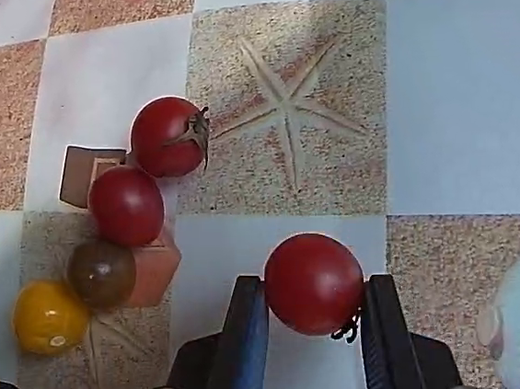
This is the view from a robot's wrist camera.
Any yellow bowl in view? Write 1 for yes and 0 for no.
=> 0
Any red tomato in view? Write 1 for yes and 0 for no.
=> 1
